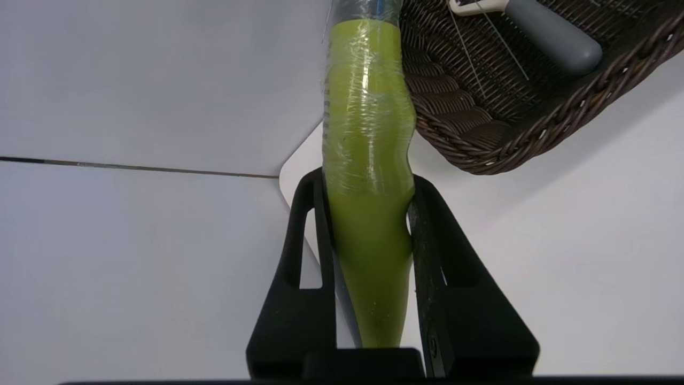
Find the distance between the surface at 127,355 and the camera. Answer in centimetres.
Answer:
24.1 cm
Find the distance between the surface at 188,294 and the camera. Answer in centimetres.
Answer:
29.3 cm
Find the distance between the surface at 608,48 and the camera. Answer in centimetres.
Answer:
24.0 cm
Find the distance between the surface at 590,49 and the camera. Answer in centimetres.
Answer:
21.8 cm
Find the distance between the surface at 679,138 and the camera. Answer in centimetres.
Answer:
24.0 cm
